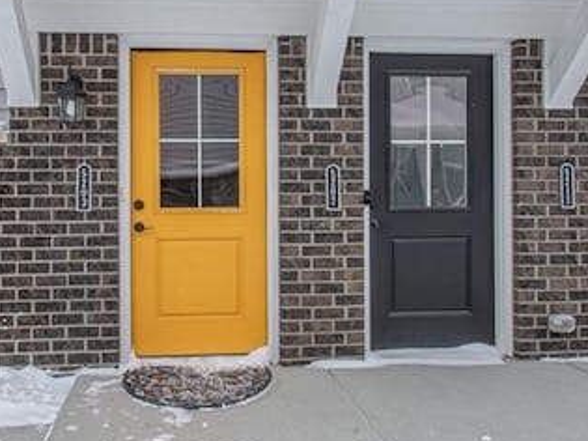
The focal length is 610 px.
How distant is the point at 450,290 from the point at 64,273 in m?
2.50

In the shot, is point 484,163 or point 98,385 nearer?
point 98,385

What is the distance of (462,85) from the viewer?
13.6 feet

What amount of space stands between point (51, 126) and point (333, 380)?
2.28 meters

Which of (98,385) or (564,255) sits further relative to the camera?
(564,255)

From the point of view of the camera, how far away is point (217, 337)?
4.01 metres

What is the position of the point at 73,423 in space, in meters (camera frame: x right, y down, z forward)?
(-1.11, 1.01, 3.09)

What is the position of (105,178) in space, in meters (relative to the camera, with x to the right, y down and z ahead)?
(-1.17, -0.26, 3.70)

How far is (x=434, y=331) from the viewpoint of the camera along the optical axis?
427 cm

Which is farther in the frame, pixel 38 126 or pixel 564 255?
pixel 564 255

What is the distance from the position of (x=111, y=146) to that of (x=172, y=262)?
2.74 feet

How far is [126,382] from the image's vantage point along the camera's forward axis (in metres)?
3.61

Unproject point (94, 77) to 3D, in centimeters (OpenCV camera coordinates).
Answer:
(-123, -88, 362)

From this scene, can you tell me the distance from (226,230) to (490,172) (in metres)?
1.80

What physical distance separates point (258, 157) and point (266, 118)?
0.26 m

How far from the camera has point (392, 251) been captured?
4.18m

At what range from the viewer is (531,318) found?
4.25 m

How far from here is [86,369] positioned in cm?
378

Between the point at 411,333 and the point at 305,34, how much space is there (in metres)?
2.07

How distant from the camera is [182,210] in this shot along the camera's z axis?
12.8ft

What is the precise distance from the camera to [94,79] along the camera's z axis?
11.9ft
